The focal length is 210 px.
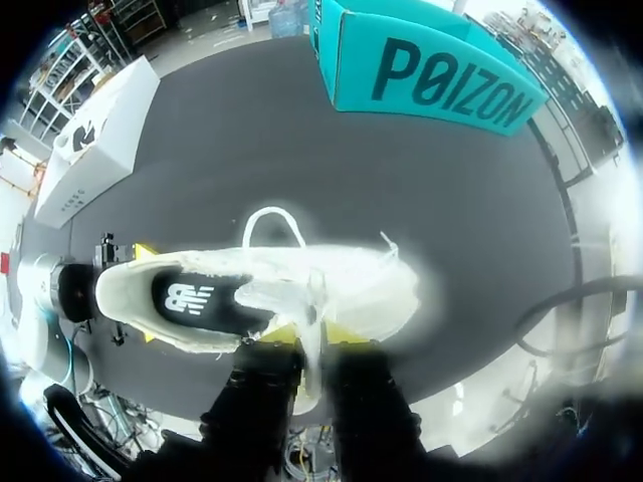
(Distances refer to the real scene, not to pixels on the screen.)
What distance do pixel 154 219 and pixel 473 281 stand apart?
43.9 centimetres

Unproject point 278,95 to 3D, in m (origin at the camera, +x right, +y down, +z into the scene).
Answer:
(-0.055, -0.226, 0.265)

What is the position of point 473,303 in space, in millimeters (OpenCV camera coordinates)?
(209, 79, 213)

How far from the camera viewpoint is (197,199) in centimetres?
23.5

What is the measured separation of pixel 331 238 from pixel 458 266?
0.167m

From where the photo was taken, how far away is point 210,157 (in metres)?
0.246

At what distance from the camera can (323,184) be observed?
23.7 centimetres

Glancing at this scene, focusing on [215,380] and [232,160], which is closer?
[215,380]

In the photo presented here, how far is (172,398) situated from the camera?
189mm

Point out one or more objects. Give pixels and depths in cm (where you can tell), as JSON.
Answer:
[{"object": "box", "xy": [432, 65]}, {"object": "black insole", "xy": [202, 302], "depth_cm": 17.9}]

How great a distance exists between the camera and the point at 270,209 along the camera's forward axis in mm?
232

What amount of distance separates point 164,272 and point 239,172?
0.485 ft

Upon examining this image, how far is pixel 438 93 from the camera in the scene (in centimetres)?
20.6

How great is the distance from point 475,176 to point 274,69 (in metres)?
0.380

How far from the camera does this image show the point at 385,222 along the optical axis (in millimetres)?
230

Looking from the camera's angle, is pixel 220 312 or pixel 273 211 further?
pixel 273 211

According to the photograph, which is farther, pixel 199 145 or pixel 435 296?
pixel 199 145

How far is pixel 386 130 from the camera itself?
0.253 metres
